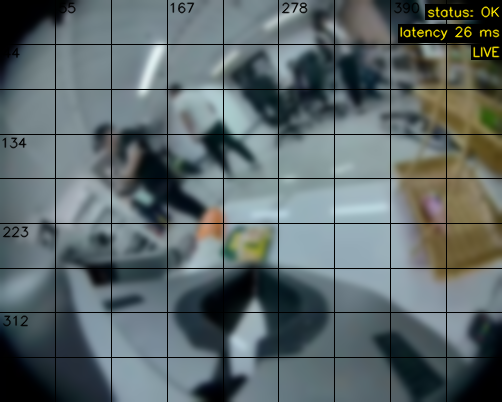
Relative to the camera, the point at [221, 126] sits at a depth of 151.4 centimeters.
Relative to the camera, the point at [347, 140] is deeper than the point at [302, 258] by 76.2 centimeters.
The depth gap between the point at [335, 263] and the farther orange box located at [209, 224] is 23.8 centimeters.
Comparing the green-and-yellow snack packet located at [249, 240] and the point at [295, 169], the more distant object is the point at [295, 169].
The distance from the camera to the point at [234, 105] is 420.0 centimeters.
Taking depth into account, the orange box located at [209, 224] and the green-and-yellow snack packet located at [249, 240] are 17.3 centimeters apart.
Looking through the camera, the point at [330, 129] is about 133.4 centimeters away.
